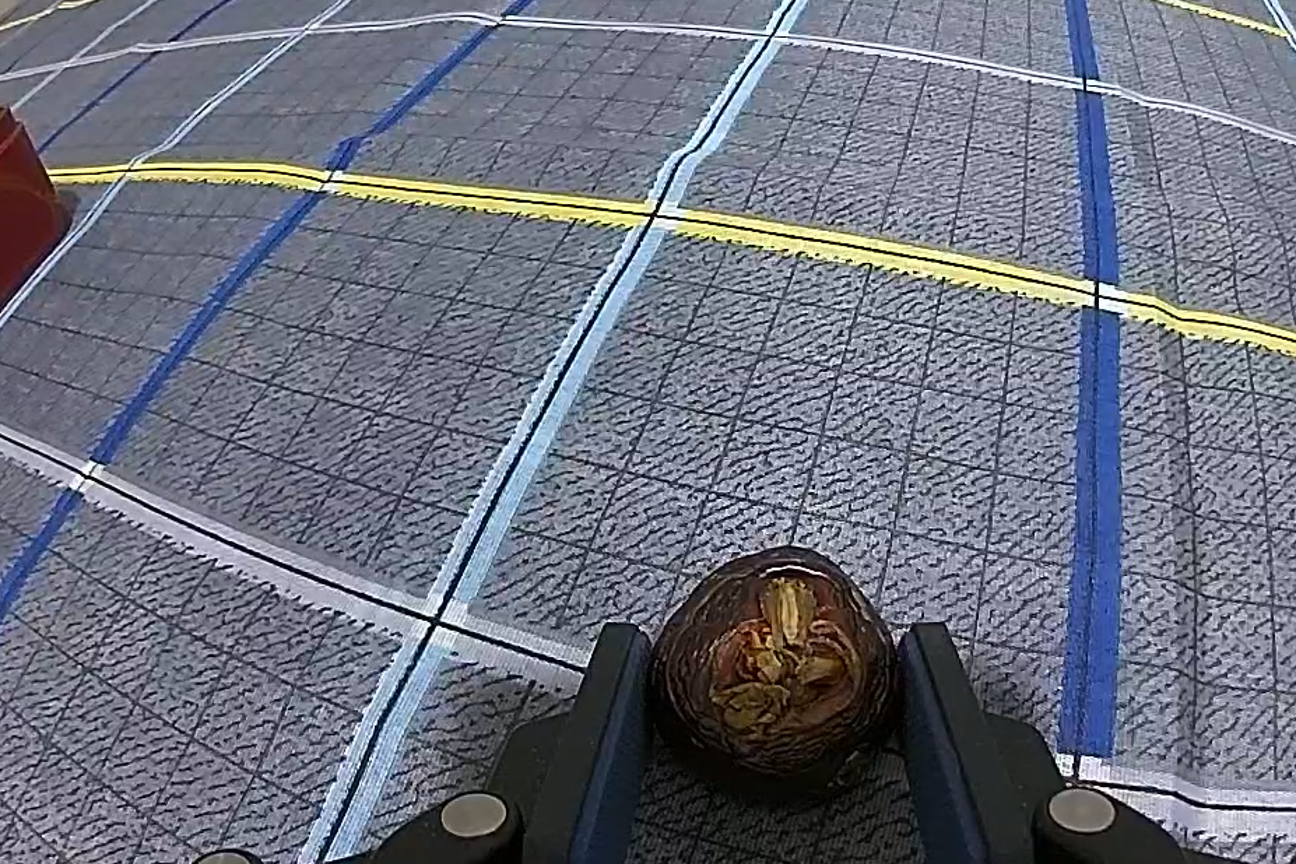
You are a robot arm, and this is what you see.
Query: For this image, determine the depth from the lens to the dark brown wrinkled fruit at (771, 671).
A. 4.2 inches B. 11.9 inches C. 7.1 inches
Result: A
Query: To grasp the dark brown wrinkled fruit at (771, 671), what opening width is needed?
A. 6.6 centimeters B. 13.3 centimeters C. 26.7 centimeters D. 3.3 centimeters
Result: D
